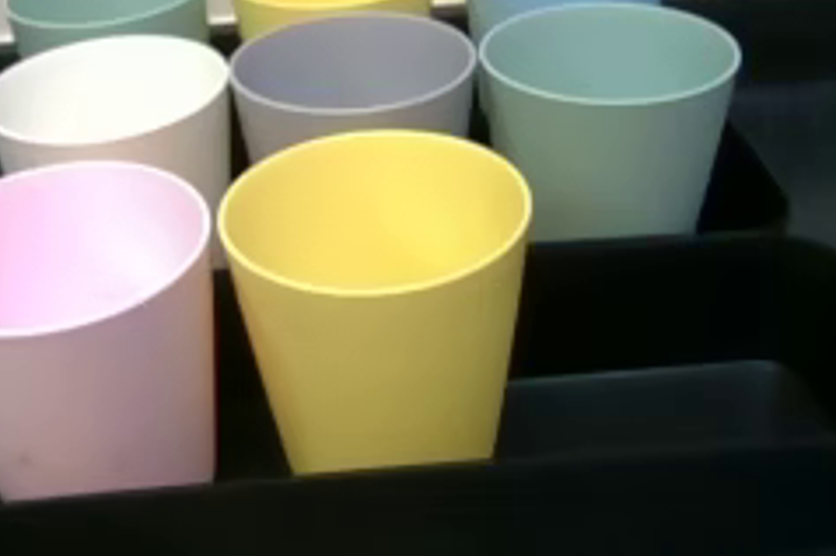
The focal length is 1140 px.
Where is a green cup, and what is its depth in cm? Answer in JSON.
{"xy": [613, 75], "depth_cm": 37.0}
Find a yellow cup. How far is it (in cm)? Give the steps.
Position in the image: (379, 215)
Opposite edges: (369, 134), (395, 462)
Apparent span = √((395 - 369)² + (462 - 134)²) = 329 px
Actual span ≈ 8.6 cm
Depth = focal length × actual span / apparent span = 1140 × 8.6 / 329 = 29.8 cm
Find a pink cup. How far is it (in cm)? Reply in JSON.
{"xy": [54, 274], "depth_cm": 30.2}
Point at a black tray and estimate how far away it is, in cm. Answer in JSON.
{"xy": [729, 386], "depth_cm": 33.4}
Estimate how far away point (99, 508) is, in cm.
26.2
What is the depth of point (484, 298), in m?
0.25
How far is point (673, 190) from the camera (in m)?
0.33
